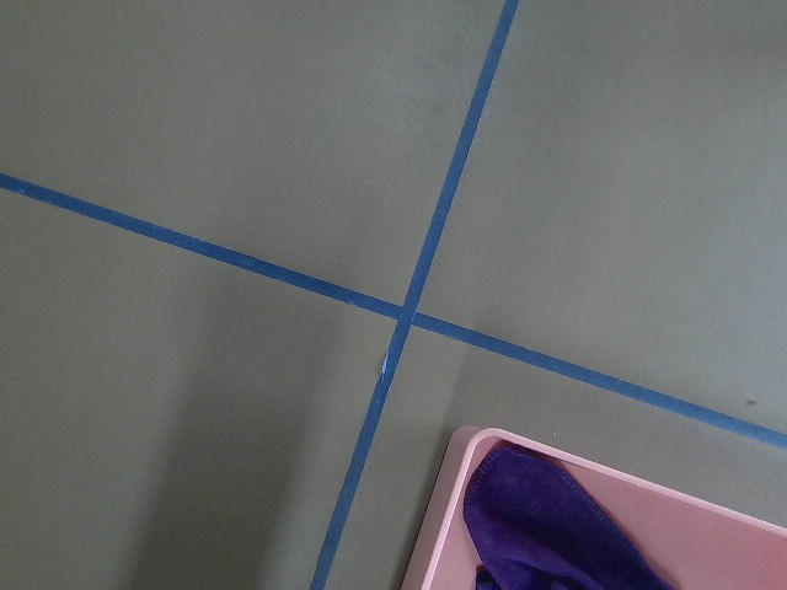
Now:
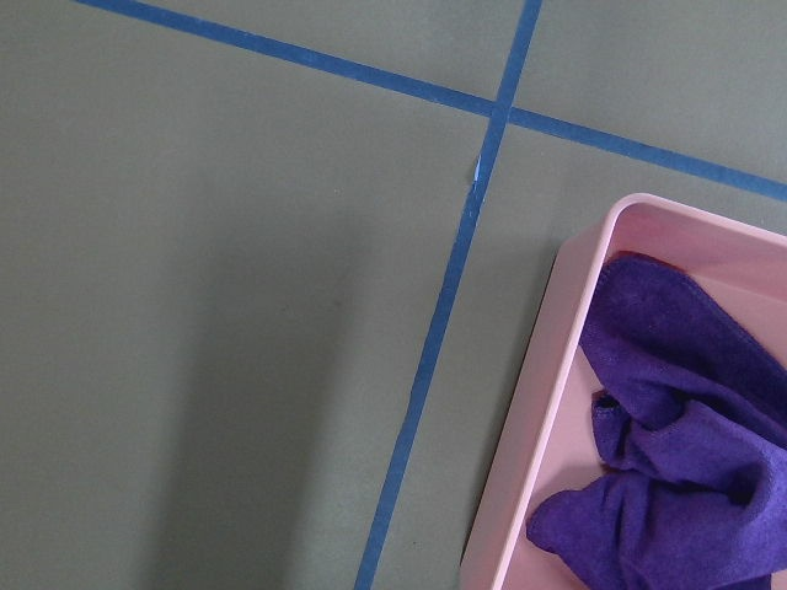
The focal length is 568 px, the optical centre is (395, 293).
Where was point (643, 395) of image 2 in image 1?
[515, 574]
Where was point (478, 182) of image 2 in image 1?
[385, 374]
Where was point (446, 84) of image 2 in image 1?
[362, 290]
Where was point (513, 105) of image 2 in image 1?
[417, 310]
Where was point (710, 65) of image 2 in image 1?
[578, 286]
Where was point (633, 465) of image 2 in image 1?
out of view
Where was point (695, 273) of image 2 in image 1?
[564, 461]
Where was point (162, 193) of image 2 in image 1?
[108, 372]
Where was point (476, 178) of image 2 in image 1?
[383, 371]
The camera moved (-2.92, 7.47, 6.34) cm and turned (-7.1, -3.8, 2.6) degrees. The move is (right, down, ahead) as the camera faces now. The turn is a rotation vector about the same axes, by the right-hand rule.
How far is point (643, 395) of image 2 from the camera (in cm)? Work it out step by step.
Match in image 1: (515, 574)
Lens distortion: small
Corrected for the turn = (515, 574) rotated by (7.1, 3.8, -2.6) degrees = (559, 489)
Shift in y = 489 - 395 = 94 px
Pixels from centre = 489 - 293 = 196 px
Depth = (focal length · move down - pixels from centre · move ahead) / shift = (568 · 7.47 - 196 · 6.34) / 94 = (4242.96 - 1242.64) / 94 = 3000.32 / 94 = 31.9 cm
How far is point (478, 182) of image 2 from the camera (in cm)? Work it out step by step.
Match in image 1: (385, 374)
Lens distortion: small
Corrected for the turn = (385, 374) rotated by (7.1, 3.8, -2.6) degrees = (425, 303)
Shift in y = 303 - 182 = 121 px
Pixels from centre = 303 - 293 = 10 px
Depth = (focal length · move down - pixels from centre · move ahead) / shift = (568 · 7.47 - 10 · 6.34) / 121 = (4242.96 - 63.4) / 121 = 4179.56 / 121 = 34.5 cm
